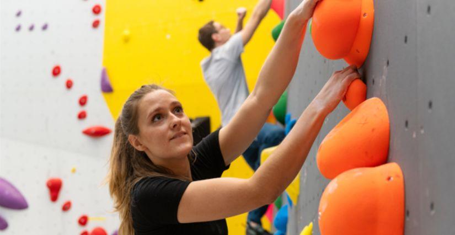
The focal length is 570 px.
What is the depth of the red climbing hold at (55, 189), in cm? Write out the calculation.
Edge pixels: (54, 177), (54, 202)
Physical span ≈ 14.2 cm
Span in pixels = 202 - 177 = 25 px
Depth = focal length · physical span / span in pixels = 570 · 14.2 / 25 = 323.8 cm
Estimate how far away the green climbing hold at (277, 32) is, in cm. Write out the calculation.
Edge pixels: (284, 20), (274, 41)
Physical span ≈ 11.7 cm
Span in pixels = √((284 - 274)² + (41 - 20)²) = 23 px
Depth = focal length · physical span / span in pixels = 570 · 11.7 / 23 = 290.0 cm
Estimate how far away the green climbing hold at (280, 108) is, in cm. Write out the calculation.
Edge pixels: (286, 90), (282, 125)
Physical span ≈ 17.8 cm
Span in pixels = √((286 - 282)² + (125 - 90)²) = 35 px
Depth = focal length · physical span / span in pixels = 570 · 17.8 / 35 = 289.9 cm
